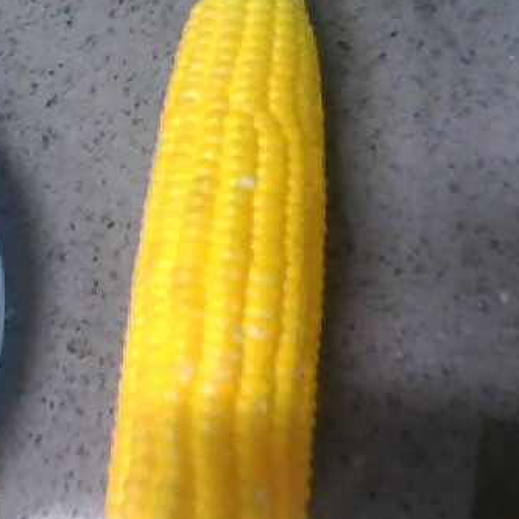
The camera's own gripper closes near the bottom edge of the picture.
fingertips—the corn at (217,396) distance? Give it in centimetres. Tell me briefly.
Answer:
approx 5.5 centimeters
